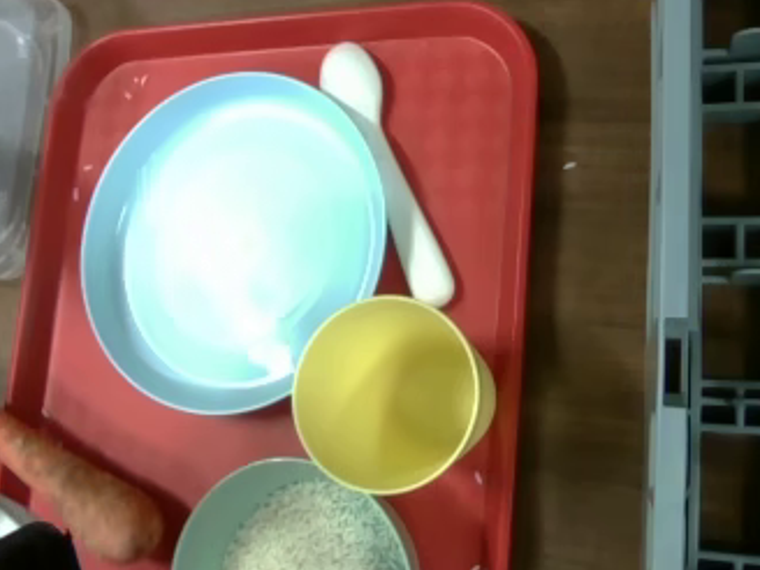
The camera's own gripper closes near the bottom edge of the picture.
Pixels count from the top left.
(1) What's the left-right and up-down distance between where the gripper is pointing and the white spoon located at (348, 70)?
Solution: Roughly 4.3 centimeters to the left and 1.0 centimeters up.
(2) Forward gap along the gripper's axis between gripper tips and the yellow cup?
Solution: Approximately 24.1 centimeters.
(3) From this vantage point, how far off is the white spoon?
Solution: That's 40.1 centimeters.
